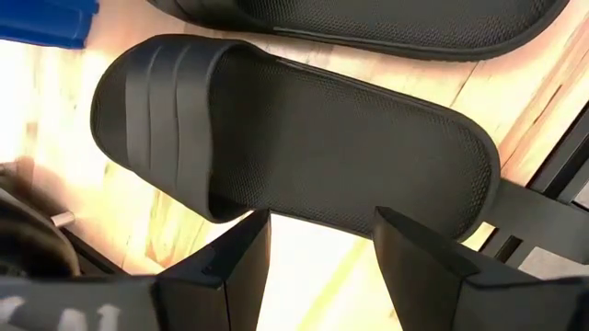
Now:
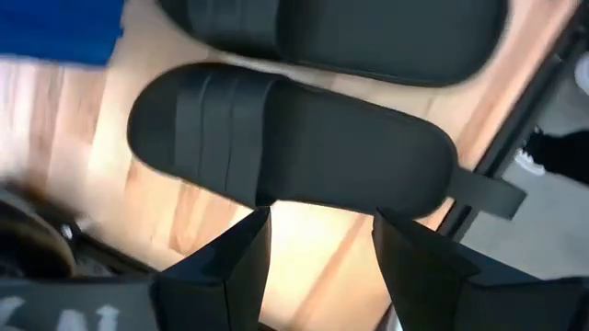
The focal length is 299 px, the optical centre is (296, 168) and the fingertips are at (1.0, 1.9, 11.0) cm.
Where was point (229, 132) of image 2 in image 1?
[175, 118]
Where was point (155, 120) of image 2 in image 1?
[114, 107]
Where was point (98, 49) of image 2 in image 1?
[68, 30]
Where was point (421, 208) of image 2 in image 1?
[451, 228]
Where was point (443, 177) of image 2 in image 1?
[477, 191]
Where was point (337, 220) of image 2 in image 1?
[335, 239]
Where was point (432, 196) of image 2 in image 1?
[464, 215]
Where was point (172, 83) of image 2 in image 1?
[127, 60]
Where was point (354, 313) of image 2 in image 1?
out of view
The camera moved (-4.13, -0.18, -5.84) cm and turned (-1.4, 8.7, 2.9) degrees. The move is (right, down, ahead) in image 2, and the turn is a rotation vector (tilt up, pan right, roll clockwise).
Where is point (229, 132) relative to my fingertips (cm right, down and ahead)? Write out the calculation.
Match in image 1: (175, 118)
Lens distortion: small
With the camera's turn undone = (175, 118) rotated by (1.4, -8.7, -2.9) degrees = (115, 114)
Disparity in x = 115 − 229 = -114 px
Pixels from centre = 115 − 296 = -181 px
Depth = (focal length × move right − pixels from centre × move ahead) / disparity = (299 × (-4.13) − (-181) × (-5.84)) / (-114) = (-1234.87 − 1057.04) / (-114) = -2291.91 / (-114) = 20.1 cm
Right of the camera = (x − centre x) × depth / focal length = (229 − 296) × 20.1 / 299 = -4.5 cm
Down from the camera = (y − centre y) × depth / focal length = (132 − 168) × 20.1 / 299 = -2.4 cm
Offset = (right, down, depth) − fingertips = (-4.5, -2.4, 20.1) − (1.0, 1.9, 11.0) = (-5.5, -4.3, 9.1) cm
Between the fingers? no
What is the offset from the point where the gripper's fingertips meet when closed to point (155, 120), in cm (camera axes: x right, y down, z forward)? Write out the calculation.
Match in image 1: (114, 107)
Lens distortion: small
With the camera's turn undone = (114, 107) rotated by (1.4, -8.7, -2.9) degrees = (40, 103)
Disparity in x = 40 − 155 = -115 px
Pixels from centre = 40 − 296 = -256 px
Depth = (focal length × move right − pixels from centre × move ahead) / disparity = (299 × (-4.13) − (-256) × (-5.84)) / (-115) = (-1234.87 − 1495.04) / (-115) = -2729.91 / (-115) = 23.7 cm
Right of the camera = (x − centre x) × depth / focal length = (155 − 296) × 23.7 / 299 = -11.2 cm
Down from the camera = (y − centre y) × depth / focal length = (120 − 168) × 23.7 / 299 = -3.8 cm
Offset = (right, down, depth) − fingertips = (-11.2, -3.8, 23.7) − (1.0, 1.9, 11.0) = (-12.2, -5.7, 12.7) cm
Between the fingers? no
